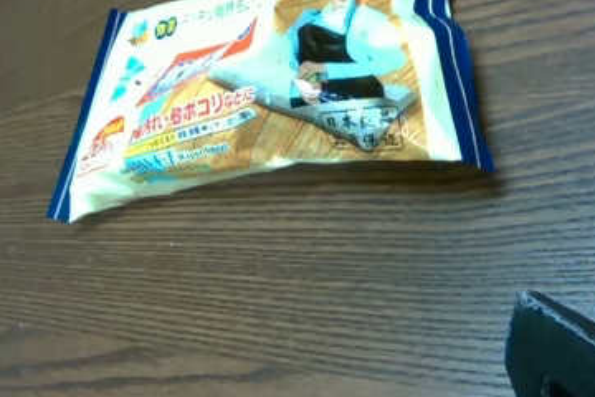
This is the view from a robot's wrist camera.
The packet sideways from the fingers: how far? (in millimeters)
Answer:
right by 7 millimetres
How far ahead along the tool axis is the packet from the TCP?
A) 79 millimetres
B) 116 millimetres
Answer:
B
